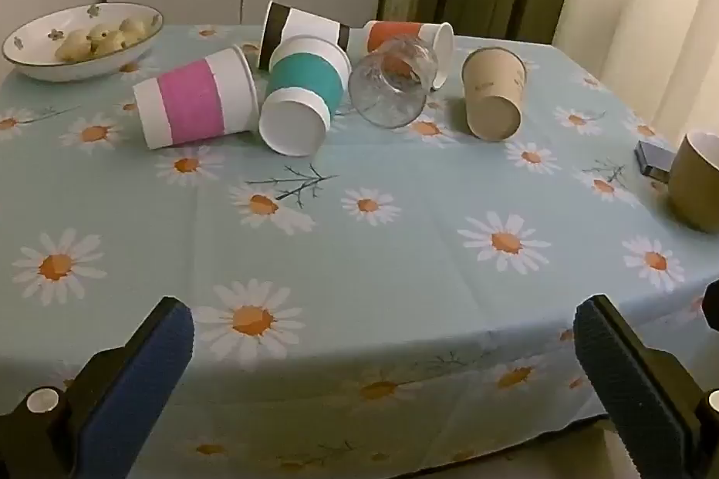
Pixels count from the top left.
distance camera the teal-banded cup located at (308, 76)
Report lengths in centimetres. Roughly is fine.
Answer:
Approx. 37 centimetres.
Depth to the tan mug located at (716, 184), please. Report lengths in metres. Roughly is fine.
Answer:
Approx. 0.35 metres.
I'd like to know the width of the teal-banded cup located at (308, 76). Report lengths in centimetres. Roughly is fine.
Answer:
Approx. 6 centimetres.
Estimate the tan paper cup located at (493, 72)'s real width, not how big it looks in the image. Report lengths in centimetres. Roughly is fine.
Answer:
Approx. 6 centimetres.
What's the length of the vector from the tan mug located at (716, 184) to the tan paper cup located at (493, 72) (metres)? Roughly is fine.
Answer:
Approx. 0.24 metres.
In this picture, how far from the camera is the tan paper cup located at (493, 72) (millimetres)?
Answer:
Approx. 451 millimetres.
